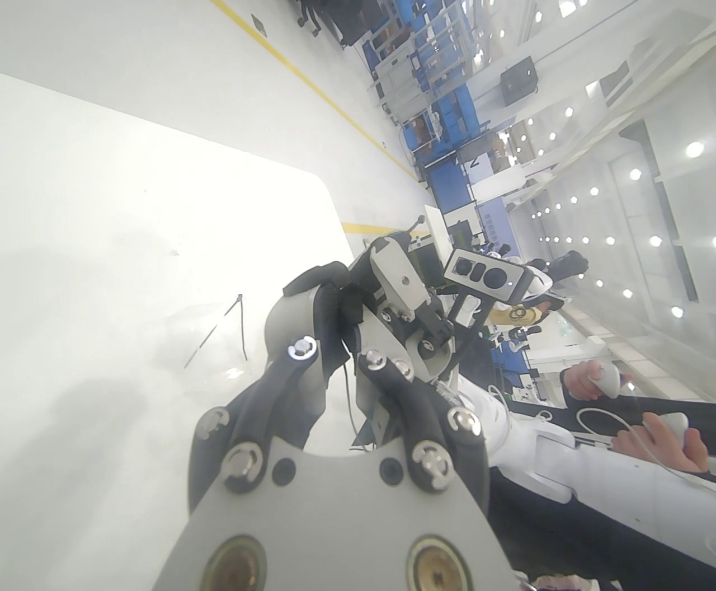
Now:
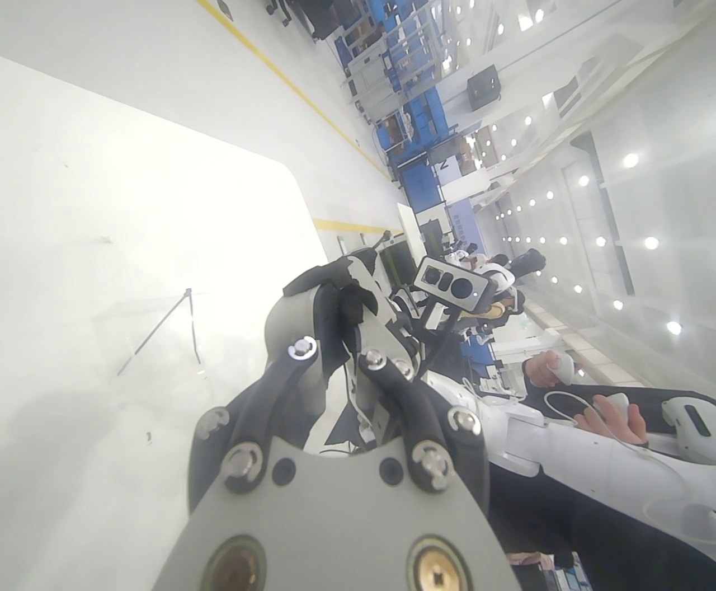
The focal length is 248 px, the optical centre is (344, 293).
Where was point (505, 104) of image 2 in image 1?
[543, 97]
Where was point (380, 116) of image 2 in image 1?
[407, 117]
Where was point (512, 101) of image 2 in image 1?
[551, 92]
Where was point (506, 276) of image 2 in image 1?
[542, 279]
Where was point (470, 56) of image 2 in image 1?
[503, 49]
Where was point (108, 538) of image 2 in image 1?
[177, 508]
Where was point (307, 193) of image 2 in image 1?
[335, 197]
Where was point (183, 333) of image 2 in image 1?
[234, 334]
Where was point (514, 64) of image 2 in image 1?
[553, 53]
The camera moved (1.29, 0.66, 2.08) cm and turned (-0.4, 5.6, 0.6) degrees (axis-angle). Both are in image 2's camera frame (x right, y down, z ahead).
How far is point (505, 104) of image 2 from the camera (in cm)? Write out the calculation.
Match in image 1: (543, 97)
Lens distortion: small
With the camera's turn undone = (543, 97) rotated by (0.4, -5.6, -0.6) degrees = (505, 106)
Parallax in y = 106 - 104 = 2 px, too small to triangulate
Depth ≈ 555.2 cm
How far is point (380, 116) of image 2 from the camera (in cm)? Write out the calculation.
Match in image 1: (407, 117)
Lens distortion: small
With the camera's turn undone = (407, 117) rotated by (0.4, -5.6, -0.6) degrees = (380, 117)
Parallax in y = 117 - 116 = 1 px, too small to triangulate
Depth ≈ 505.8 cm
